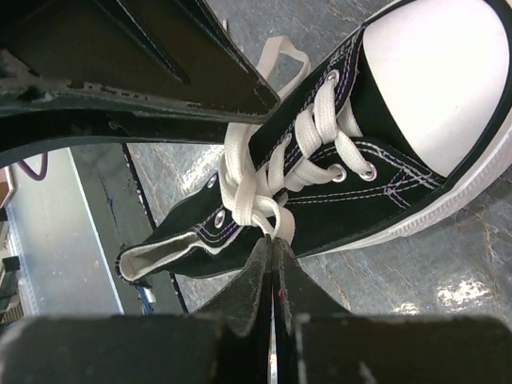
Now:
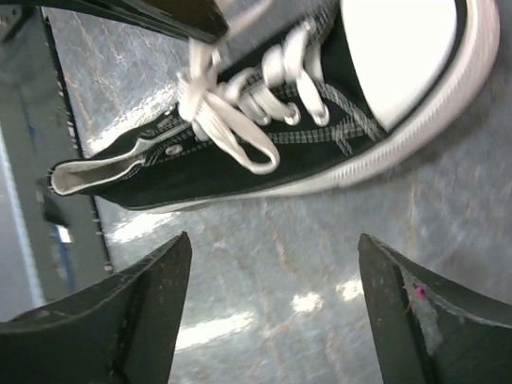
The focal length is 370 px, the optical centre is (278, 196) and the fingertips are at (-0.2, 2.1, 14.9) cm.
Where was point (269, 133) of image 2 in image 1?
[318, 197]
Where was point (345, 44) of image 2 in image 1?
[377, 92]
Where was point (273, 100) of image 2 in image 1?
[314, 170]
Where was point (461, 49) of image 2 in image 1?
out of view
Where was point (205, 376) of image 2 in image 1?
out of view
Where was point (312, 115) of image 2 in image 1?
[358, 173]
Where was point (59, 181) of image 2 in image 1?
[126, 268]
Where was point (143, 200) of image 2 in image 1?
[206, 270]
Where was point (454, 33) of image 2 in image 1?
[509, 66]
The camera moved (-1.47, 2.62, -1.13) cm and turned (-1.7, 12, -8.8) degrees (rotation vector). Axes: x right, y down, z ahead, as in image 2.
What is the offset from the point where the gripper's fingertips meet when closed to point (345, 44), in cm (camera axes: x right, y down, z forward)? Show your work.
Same point in image 1: (377, 92)
Lens distortion: small
Corrected for the turn = (377, 92) rotated by (1.7, -12, 8.8) degrees = (313, 94)
Shift in y = 94 - 44 = 50 px
Pixels from centre = 94 - 196 = -102 px
Depth = (focal length × move down - pixels from centre × move ahead) / shift = (370 × 2.62 - (-102) × (-1.13)) / 50 = (969.4 - 115.26) / 50 = 854.14 / 50 = 17.1 cm
Right of the camera = (x - centre x) × depth / focal length = (345 - 278) × 17.1 / 370 = 3.1 cm
Down from the camera = (y - centre y) × depth / focal length = (44 - 196) × 17.1 / 370 = -7.0 cm
From the fingertips = (right, down, depth) - fingertips = (3.1, -7.0, 17.1) - (-0.2, 2.1, 14.9) = (3.3, -9.1, 2.2) cm
Between the fingers? no
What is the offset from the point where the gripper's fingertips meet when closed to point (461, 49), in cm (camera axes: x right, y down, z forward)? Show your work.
Same point in image 1: out of view, so can't triangulate
Depth by eye ≈ 14.4 cm
Right of the camera = (x - centre x) × depth / focal length = (461 - 278) × 14.4 / 370 = 7.1 cm
Down from the camera = (y - centre y) × depth / focal length = (49 - 196) × 14.4 / 370 = -5.7 cm
From the fingertips = (right, down, depth) - fingertips = (7.1, -5.7, 14.4) - (-0.2, 2.1, 14.9) = (7.3, -7.8, -0.5) cm
Between the fingers? no
